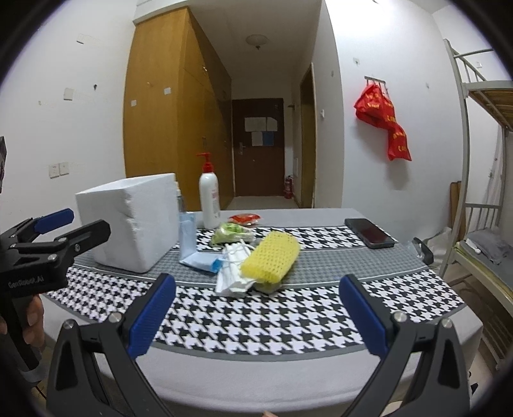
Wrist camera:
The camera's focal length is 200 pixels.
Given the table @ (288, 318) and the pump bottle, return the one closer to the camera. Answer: table
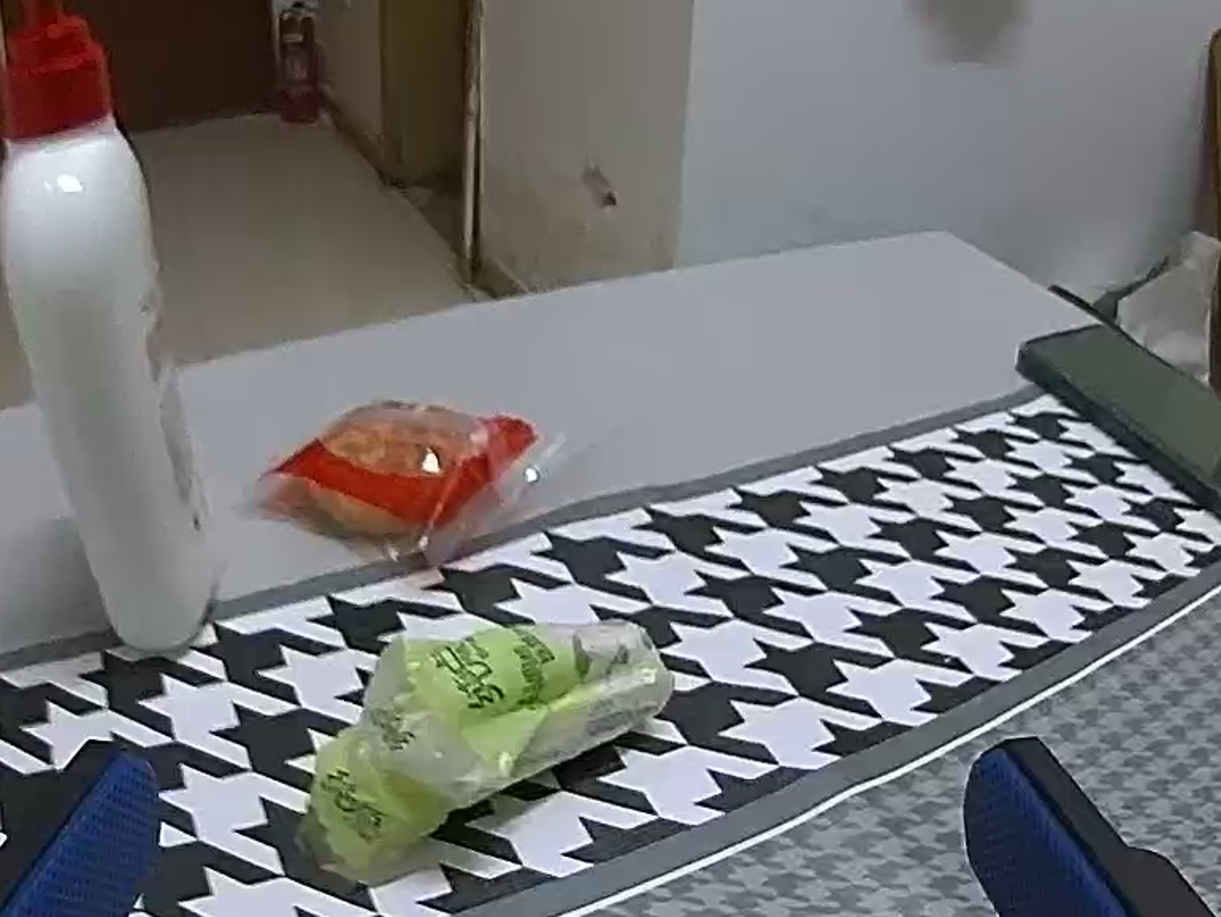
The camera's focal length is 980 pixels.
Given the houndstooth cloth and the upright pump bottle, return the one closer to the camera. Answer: upright pump bottle
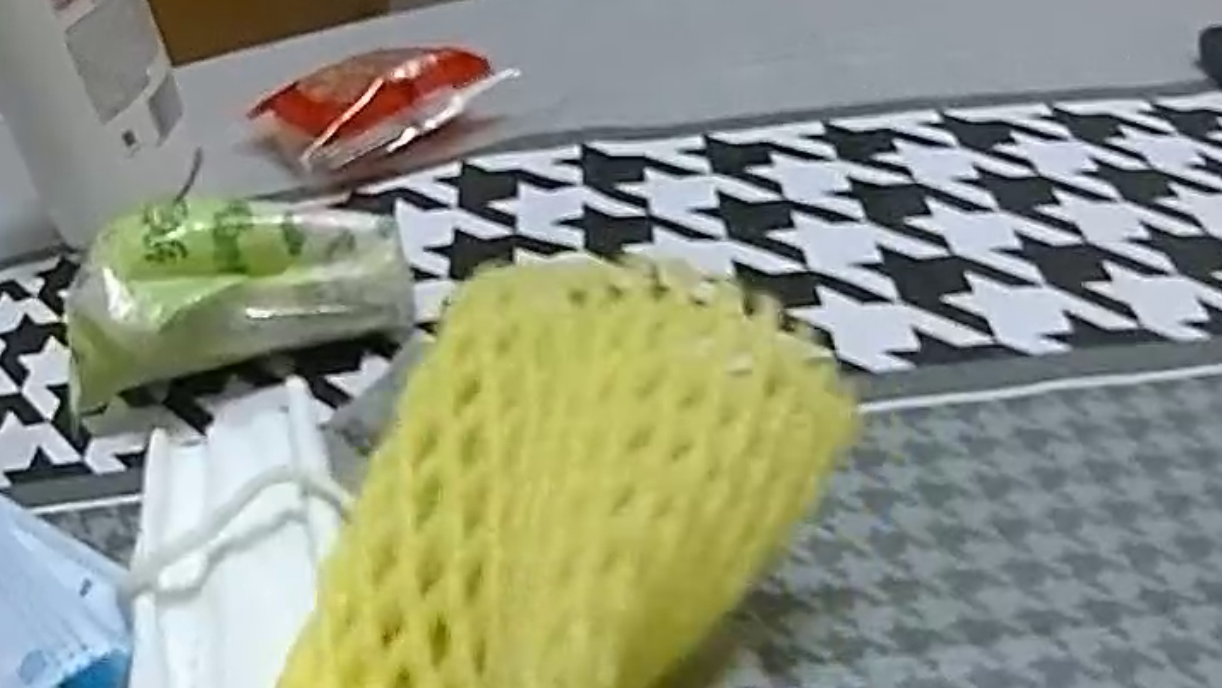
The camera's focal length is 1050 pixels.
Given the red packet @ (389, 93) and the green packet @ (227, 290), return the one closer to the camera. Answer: green packet
